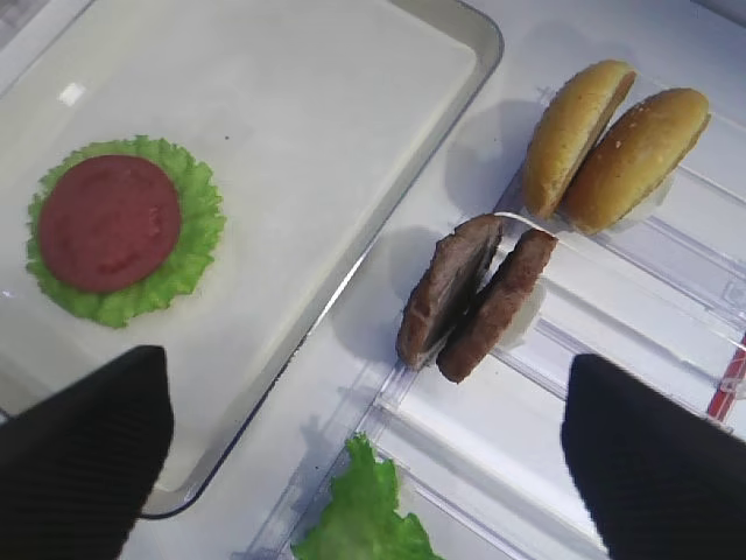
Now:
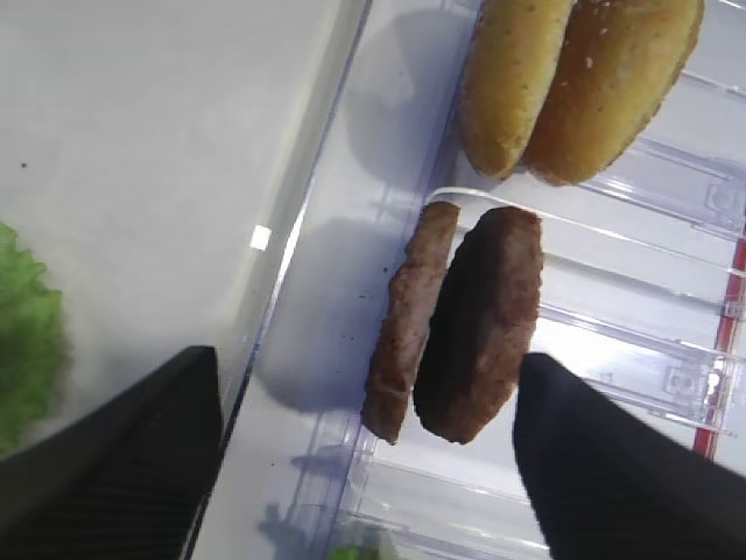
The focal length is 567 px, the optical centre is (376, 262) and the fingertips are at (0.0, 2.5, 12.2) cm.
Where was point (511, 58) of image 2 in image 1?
[559, 127]
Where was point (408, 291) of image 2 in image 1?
[447, 248]
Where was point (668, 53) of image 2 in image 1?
[673, 146]
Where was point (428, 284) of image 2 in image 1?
[462, 248]
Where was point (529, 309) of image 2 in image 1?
[527, 284]
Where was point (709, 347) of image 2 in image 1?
[702, 409]
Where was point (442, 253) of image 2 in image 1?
[479, 237]
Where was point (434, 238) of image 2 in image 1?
[475, 226]
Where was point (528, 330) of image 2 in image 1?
[523, 298]
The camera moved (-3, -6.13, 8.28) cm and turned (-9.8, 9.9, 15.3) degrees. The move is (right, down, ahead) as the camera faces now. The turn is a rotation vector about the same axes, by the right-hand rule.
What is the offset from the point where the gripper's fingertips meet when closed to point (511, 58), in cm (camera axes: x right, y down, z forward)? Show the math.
In image 1: (559, 127)
Lens distortion: small
With the camera's turn undone = (559, 127) rotated by (9.8, -9.9, -15.3) degrees = (409, -6)
Parallax in x = 409 - 511 = -102 px
Pixels from centre = 409 - 376 = 33 px
Depth = (focal length × move right - pixels from centre × move ahead) / parallax = (567 × (-3) - 33 × 8.28) / (-102) = (-1701 - 273.24) / (-102) = -1974.24 / (-102) = 19.4 cm
Right of the camera = (x - centre x) × depth / focal length = (511 - 376) × 19.4 / 567 = 4.6 cm
Down from the camera = (y - centre y) × depth / focal length = (58 - 262) × 19.4 / 567 = -7.0 cm
Offset = (right, down, depth) - fingertips = (4.6, -7.0, 19.4) - (0.0, 2.5, 12.2) = (4.6, -9.5, 7.2) cm
Would the fingertips close on that exact spot? no
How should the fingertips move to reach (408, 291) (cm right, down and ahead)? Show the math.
In image 1: (447, 248)
Lens distortion: small
With the camera's turn undone = (447, 248) rotated by (9.8, -9.9, -15.3) degrees = (331, 145)
Parallax in y = 145 - 291 = -146 px
Pixels from centre = 145 - 262 = -117 px
Depth = (focal length × move down - pixels from centre × move ahead) / parallax = (567 × (-6.13) - (-117) × 8.28) / (-146) = (-3475.71 - (-968.76)) / (-146) = -2506.95 / (-146) = 17.2 cm
Right of the camera = (x - centre x) × depth / focal length = (408 - 376) × 17.2 / 567 = 1.0 cm
Down from the camera = (y - centre y) × depth / focal length = (291 - 262) × 17.2 / 567 = 0.9 cm
Offset = (right, down, depth) - fingertips = (1.0, 0.9, 17.2) - (0.0, 2.5, 12.2) = (1.0, -1.6, 5.0) cm
Would the fingertips close on that exact spot? no
